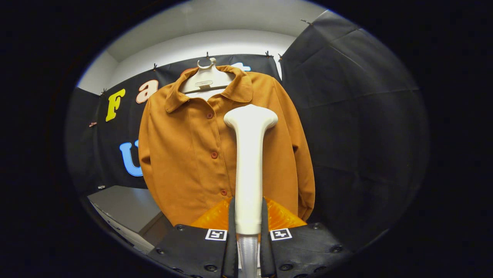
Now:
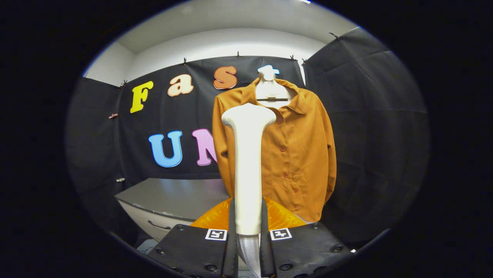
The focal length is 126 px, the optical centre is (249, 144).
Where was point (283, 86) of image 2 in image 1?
[224, 72]
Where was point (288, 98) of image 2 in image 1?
[227, 85]
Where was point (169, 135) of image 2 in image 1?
[136, 143]
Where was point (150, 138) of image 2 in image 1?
[120, 146]
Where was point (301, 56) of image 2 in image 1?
[277, 51]
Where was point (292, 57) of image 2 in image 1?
[267, 53]
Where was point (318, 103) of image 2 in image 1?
[275, 88]
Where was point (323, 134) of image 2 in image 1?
[285, 131]
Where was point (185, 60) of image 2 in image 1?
[155, 65]
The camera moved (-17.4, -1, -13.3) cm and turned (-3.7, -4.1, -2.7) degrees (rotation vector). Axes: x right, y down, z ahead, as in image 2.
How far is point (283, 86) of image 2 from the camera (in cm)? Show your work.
Same point in image 1: (224, 72)
Lens distortion: too large to triangulate
Depth ≈ 43.5 cm
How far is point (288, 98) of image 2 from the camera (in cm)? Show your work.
Same point in image 1: (227, 85)
Lens distortion: too large to triangulate
Depth ≈ 42.7 cm
